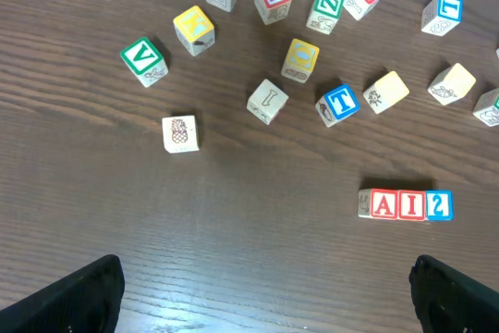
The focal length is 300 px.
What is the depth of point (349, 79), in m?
0.346
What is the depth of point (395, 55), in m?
0.358
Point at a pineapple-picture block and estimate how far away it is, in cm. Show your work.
Position in the image: (179, 126)
Opposite edges: (178, 117), (182, 152)
Apparent size = √((182 − 178)² + (152 − 117)²) = 35 px
True size ≈ 3.3 cm
Distance from the camera = focal length × true size / apparent size = 300 × 3.3 / 35 = 28.3 cm
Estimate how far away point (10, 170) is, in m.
0.287
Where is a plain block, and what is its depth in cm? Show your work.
Position in the image: (267, 101)
Opposite edges: (256, 115), (278, 87)
Apparent size = √((278 − 256)² + (115 − 87)²) = 36 px
True size ≈ 3.5 cm
Distance from the camera = focal length × true size / apparent size = 300 × 3.5 / 36 = 29.2 cm
